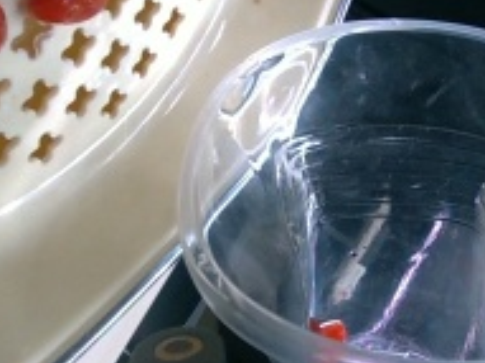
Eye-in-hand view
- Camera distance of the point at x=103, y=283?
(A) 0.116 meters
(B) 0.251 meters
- A
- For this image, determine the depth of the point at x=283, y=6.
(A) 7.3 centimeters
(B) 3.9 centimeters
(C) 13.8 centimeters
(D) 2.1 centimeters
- C
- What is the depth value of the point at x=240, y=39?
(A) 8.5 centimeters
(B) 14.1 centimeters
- B
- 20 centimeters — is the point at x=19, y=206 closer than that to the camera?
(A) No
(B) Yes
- B
